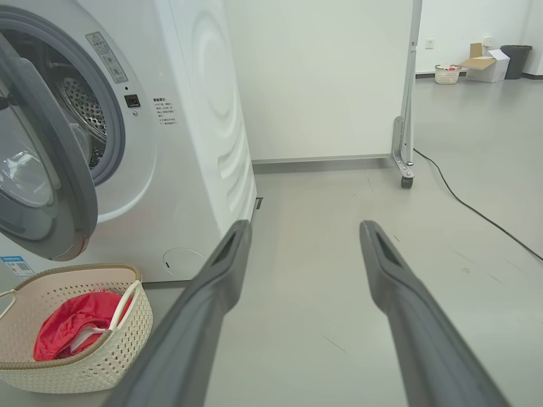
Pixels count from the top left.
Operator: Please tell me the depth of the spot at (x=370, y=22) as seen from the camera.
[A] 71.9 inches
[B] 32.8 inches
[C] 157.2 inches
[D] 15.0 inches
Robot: B
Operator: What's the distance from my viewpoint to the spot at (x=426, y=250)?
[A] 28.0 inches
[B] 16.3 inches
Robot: A
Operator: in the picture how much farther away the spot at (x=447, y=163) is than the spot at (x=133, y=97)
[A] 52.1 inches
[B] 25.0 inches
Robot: B
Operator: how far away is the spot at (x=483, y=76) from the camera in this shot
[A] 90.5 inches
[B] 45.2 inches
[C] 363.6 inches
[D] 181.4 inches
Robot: A
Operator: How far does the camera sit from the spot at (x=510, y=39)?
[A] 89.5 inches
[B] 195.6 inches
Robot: A
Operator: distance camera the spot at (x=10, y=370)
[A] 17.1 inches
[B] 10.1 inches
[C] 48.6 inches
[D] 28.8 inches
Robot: A
